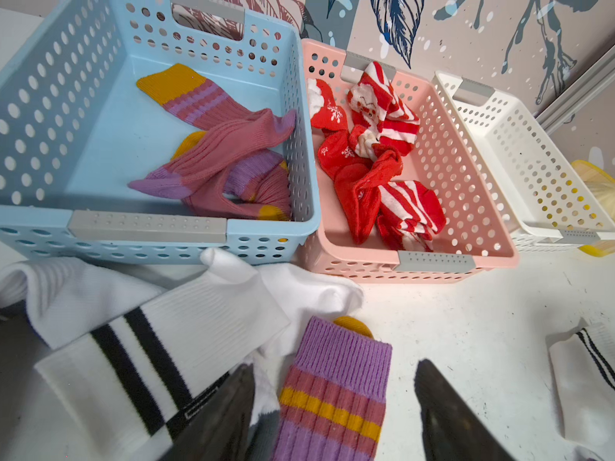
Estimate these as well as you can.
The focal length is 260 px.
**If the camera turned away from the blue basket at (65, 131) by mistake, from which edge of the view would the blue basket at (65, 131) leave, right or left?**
left

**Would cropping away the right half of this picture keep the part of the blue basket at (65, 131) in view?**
yes

